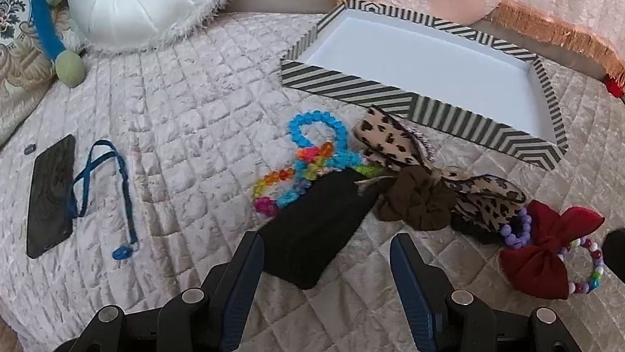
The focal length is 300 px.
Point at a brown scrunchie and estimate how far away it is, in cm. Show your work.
Pixel: (419, 198)
Edges: (410, 225), (427, 172)
Size in the image = sqrt((427 - 410)^2 + (225 - 172)^2) = 56 px
Physical size: about 4.2 cm
Depth = focal length * physical size / size in the image = 300 * 4.2 / 56 = 22.5 cm
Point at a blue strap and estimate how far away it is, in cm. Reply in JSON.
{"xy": [125, 251], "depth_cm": 19.7}
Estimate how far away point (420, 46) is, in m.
0.40
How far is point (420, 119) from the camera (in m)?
0.29
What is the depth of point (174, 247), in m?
0.21
